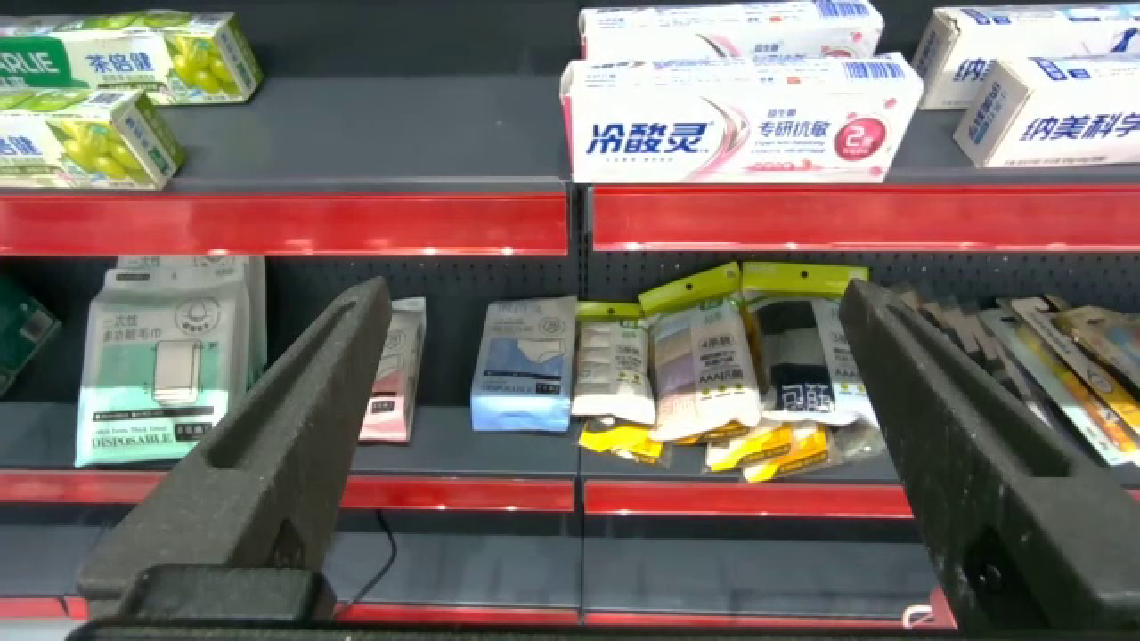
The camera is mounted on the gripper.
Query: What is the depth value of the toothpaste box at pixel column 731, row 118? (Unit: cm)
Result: 31.9 centimetres
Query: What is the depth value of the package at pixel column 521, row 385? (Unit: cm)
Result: 71.1 centimetres
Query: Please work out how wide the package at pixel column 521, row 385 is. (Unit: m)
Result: 0.114 metres
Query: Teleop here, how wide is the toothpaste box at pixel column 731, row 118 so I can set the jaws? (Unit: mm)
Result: 67 millimetres
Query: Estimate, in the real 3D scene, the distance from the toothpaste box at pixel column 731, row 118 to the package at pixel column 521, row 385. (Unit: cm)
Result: 45.8 centimetres
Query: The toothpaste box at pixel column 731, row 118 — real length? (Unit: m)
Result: 0.187 metres
